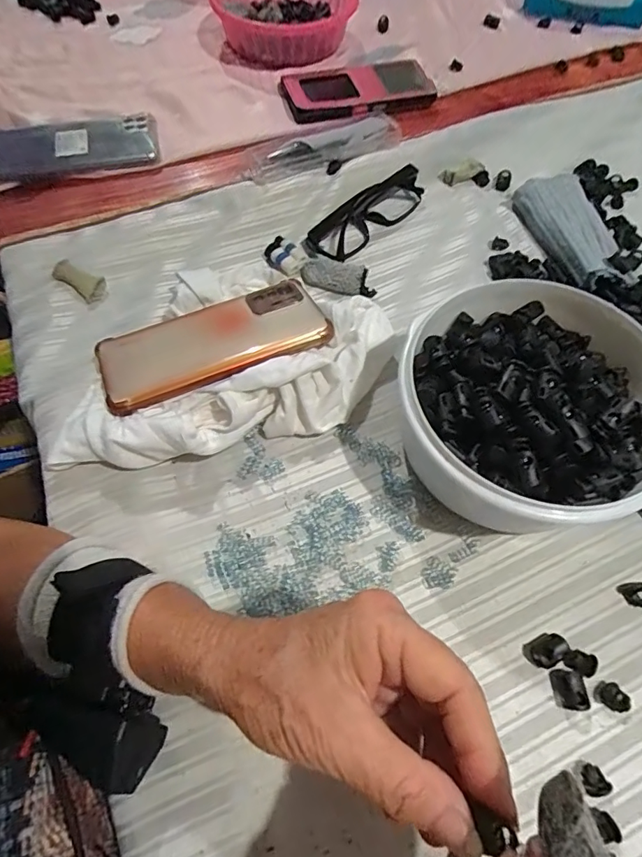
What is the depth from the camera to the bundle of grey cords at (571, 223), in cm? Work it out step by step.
Edge pixels: (535, 178), (597, 273)
Actual span across the view: about 10.2 cm
Span in the image = sqrt((597 - 535)^2 + (273 - 178)^2) = 113 px
Focal length: about 480 px
Distance from the camera = focal length * actual span / span in the image = 480 * 10.2 / 113 = 43.3 cm
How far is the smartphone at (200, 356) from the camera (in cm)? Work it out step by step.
Edge pixels: (102, 384), (321, 310)
Actual span across the view: about 16.8 cm
Span in the image = sqrt((321 - 102)^2 + (384 - 310)^2) = 231 px
Distance from the camera = focal length * actual span / span in the image = 480 * 16.8 / 231 = 34.9 cm
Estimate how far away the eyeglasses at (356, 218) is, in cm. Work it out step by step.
Edge pixels: (306, 251), (418, 169)
Actual span across the view: about 12.5 cm
Span in the image = sqrt((418 - 306)^2 + (251 - 169)^2) = 139 px
Distance from the camera = focal length * actual span / span in the image = 480 * 12.5 / 139 = 43.2 cm
